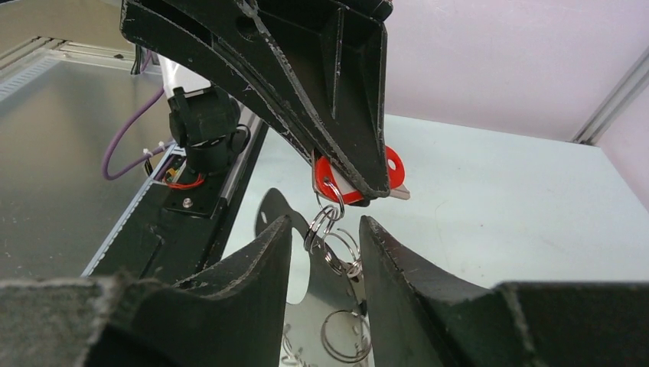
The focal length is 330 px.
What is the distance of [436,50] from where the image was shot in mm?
673

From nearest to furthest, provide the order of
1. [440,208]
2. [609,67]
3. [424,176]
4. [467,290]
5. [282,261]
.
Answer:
1. [467,290]
2. [282,261]
3. [440,208]
4. [424,176]
5. [609,67]

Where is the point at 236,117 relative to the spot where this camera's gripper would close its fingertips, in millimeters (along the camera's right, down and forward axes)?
(-127, -113, 316)

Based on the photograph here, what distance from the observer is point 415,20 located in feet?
2.088

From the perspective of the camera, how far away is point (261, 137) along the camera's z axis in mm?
613

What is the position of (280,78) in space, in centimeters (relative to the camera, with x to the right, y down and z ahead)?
(-1.8, -4.0, 12.4)

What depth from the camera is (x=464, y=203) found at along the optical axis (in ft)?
1.803

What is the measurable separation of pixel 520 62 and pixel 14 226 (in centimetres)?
89.7

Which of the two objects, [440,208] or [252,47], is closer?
[252,47]

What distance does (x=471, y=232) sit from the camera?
510 millimetres

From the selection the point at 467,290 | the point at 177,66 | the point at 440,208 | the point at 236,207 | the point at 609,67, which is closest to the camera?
the point at 467,290

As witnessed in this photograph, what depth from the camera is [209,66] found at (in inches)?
5.34

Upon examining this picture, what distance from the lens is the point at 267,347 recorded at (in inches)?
3.43

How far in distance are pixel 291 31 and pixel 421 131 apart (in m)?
0.581

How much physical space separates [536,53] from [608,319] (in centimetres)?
78.6

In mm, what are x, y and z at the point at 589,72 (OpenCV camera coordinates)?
(538, -231, 667)

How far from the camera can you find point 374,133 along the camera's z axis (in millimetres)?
144

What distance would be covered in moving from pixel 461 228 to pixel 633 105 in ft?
1.608

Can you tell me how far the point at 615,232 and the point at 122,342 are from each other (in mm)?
722

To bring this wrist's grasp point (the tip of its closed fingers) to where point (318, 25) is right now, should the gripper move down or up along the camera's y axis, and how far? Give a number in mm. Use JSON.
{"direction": "up", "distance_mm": 87}

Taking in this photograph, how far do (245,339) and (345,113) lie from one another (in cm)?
9.8

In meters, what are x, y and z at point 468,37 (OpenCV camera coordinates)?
(0.280, -0.293, 0.646)

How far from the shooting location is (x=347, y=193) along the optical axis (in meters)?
0.136

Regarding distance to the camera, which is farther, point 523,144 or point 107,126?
point 523,144

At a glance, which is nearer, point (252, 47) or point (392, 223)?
point (252, 47)

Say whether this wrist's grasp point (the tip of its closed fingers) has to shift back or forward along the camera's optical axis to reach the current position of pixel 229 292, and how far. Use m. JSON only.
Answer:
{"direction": "back", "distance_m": 0.083}

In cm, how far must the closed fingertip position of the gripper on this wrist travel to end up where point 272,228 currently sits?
3.3
